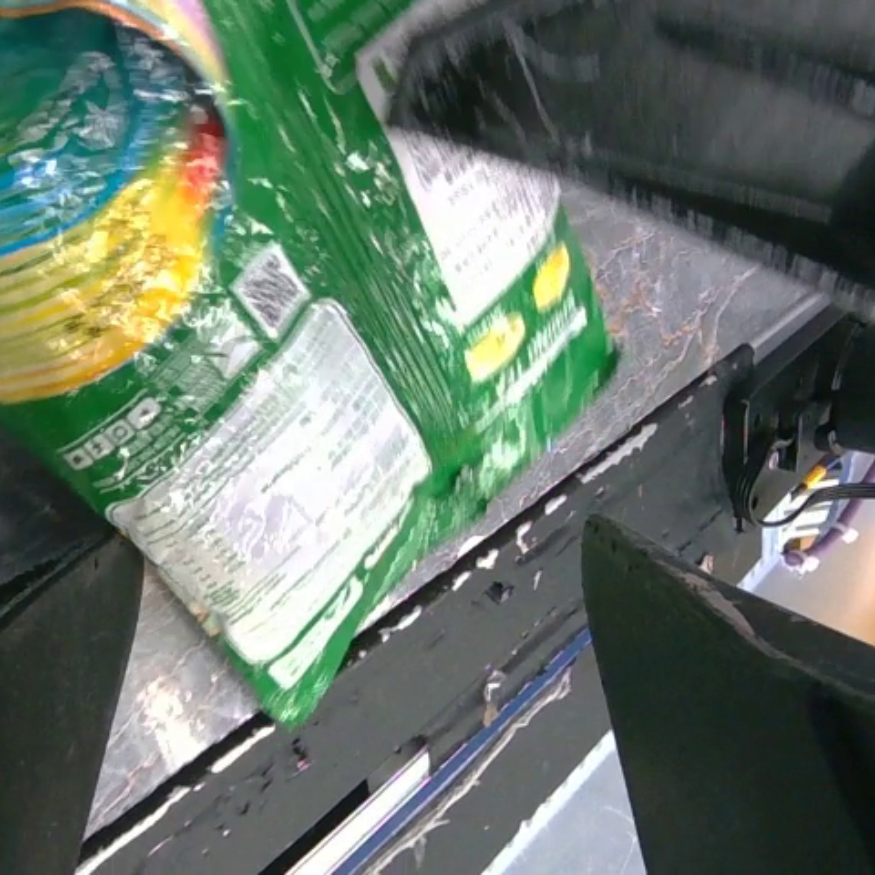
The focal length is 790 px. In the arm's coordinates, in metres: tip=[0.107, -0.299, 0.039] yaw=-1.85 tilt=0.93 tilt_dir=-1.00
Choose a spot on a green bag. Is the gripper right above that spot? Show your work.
Green bag: at (250, 296)
Where the gripper would land: (322, 524)
Error right in the image ≈ -0.019 m
Error up in the image ≈ 0.045 m
Image right, in the arm's axes = (cos(yaw), sin(yaw)) = (cos(-1.85), sin(-1.85)) = (-0.276, -0.961)
Image up, in the arm's axes = (-sin(yaw), cos(yaw)) = (0.961, -0.276)
Move = error right × image right + error up × image up = -0.019 × (-0.276, -0.961) + 0.045 × (0.961, -0.276) = (0.048, 0.006) m
Goal = tip + move = (0.107, -0.299) + (0.048, 0.006) = (0.155, -0.293) m
Distance to move = √(0.048² + 0.006²) = 0.048 m
Lined up (within 0.02 m)? 0.048 ≥ 0.02, so no
